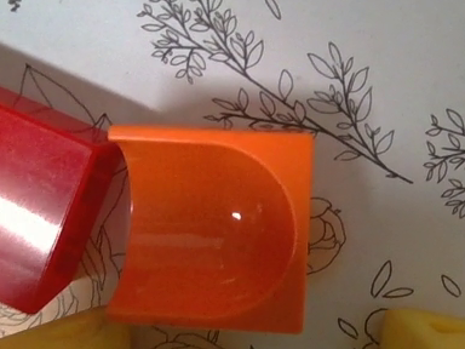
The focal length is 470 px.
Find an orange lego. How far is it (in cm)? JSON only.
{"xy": [207, 224], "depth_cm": 7.9}
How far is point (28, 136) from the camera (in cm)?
7.6
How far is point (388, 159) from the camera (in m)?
0.09
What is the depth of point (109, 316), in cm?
7.7
